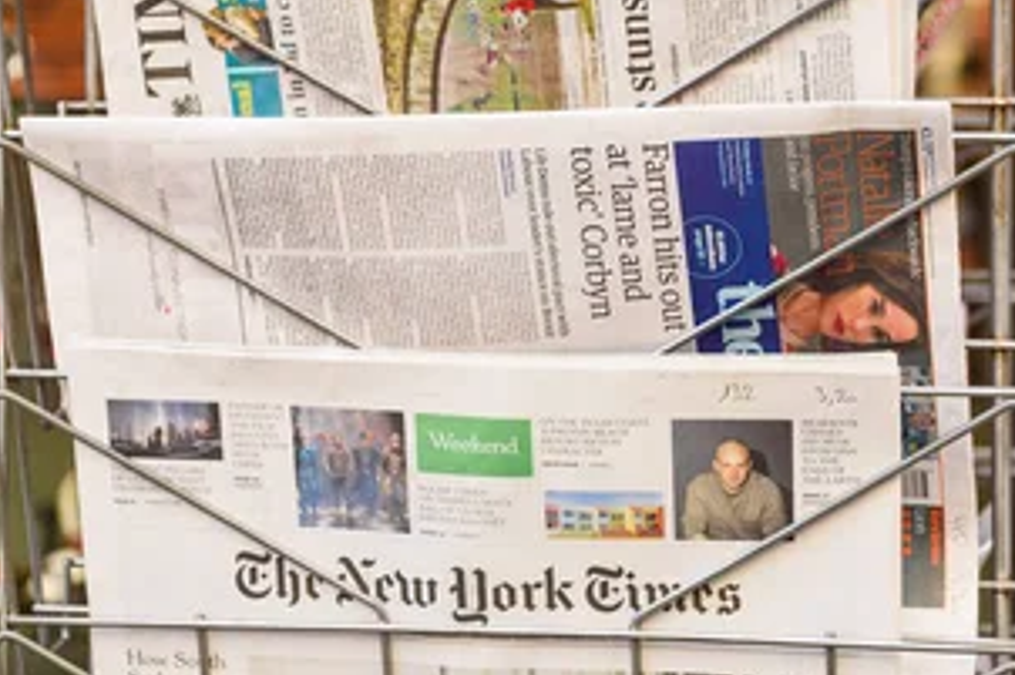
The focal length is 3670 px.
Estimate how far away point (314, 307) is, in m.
1.853
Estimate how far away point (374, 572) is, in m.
1.839
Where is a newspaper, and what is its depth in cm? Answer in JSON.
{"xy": [542, 250], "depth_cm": 181.3}
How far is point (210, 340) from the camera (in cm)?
186.5
